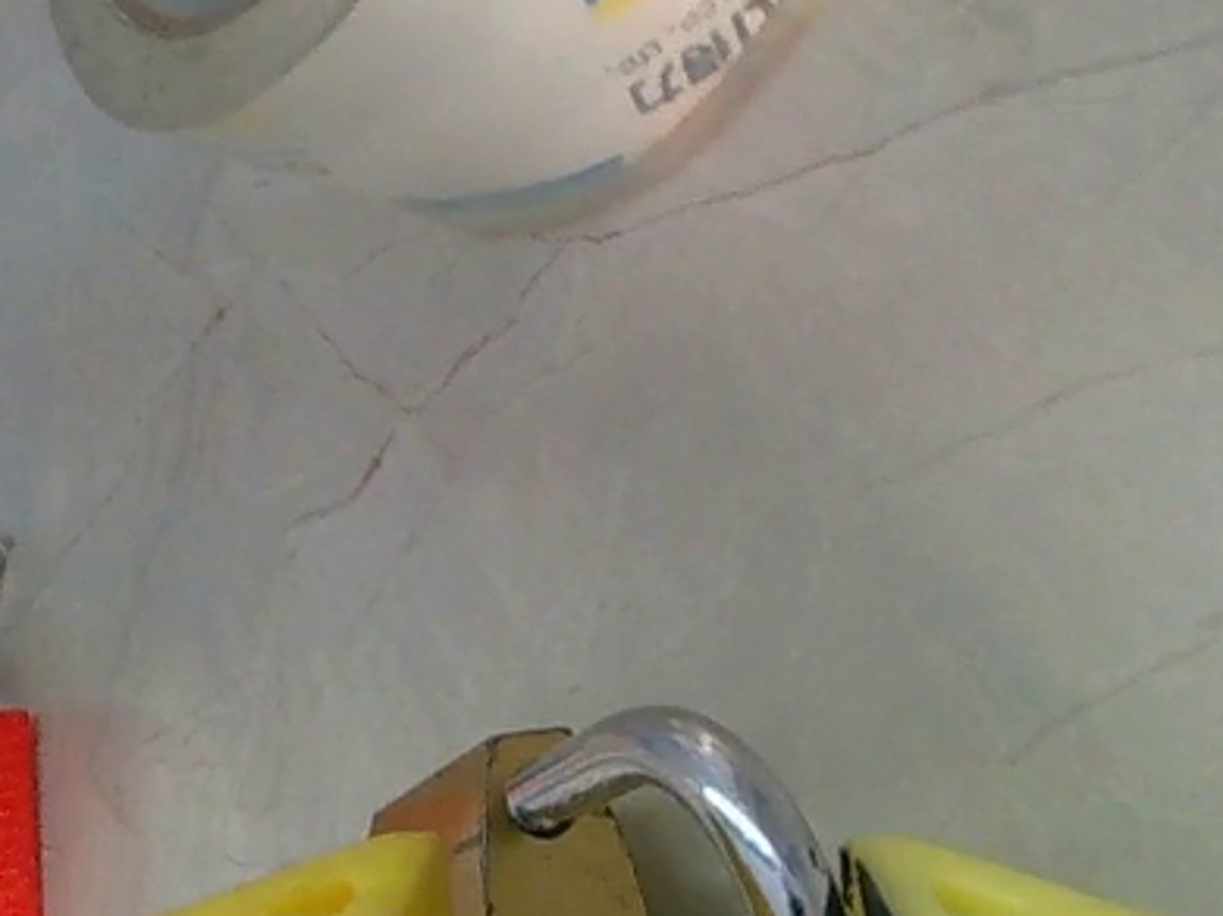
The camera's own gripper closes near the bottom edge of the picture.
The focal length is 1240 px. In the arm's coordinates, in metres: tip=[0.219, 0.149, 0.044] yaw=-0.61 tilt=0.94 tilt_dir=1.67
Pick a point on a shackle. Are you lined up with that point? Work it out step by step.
Shackle: at (716, 776)
Spot straight below the gripper: (880, 851)
Gap right in the image ≈ 0.007 m (measured in the arm's xy plane; from this camera angle, the point appears left of the landing spot)
Gap up in the image ≈ 0.010 m
Image right, in the arm's axes = (cos(yaw), sin(yaw)) = (cos(-0.61), sin(-0.61)) = (0.820, -0.573)
Image up, in the arm's axes = (-sin(yaw), cos(yaw)) = (0.573, 0.820)
Move = gap right × image right + gap up × image up = 0.007 × (0.820, -0.573) + 0.010 × (0.573, 0.820) = (0.011, 0.004) m
New position = tip + move = (0.219, 0.149) + (0.011, 0.004) = (0.230, 0.153) m
Distance to move = √(0.011² + 0.004²) = 0.012 m
Lined up (within 0.02 m)? 0.012 < 0.02, so yes
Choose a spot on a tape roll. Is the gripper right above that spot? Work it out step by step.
Tape roll: at (578, 26)
Spot straight below the gripper: (880, 851)
Gap right in the image ≈ -0.013 m
Gap up in the image ≈ 0.080 m
Image right, in the arm's axes = (cos(yaw), sin(yaw)) = (cos(-0.61), sin(-0.61)) = (0.820, -0.573)
Image up, in the arm's axes = (-sin(yaw), cos(yaw)) = (0.573, 0.820)
Move = gap right × image right + gap up × image up = -0.013 × (0.820, -0.573) + 0.080 × (0.573, 0.820) = (0.035, 0.073) m
New position = tip + move = (0.219, 0.149) + (0.035, 0.073) = (0.254, 0.222) m
Distance to move = √(0.035² + 0.073²) = 0.081 m
Lined up (within 0.02 m)? 0.081 ≥ 0.02, so no
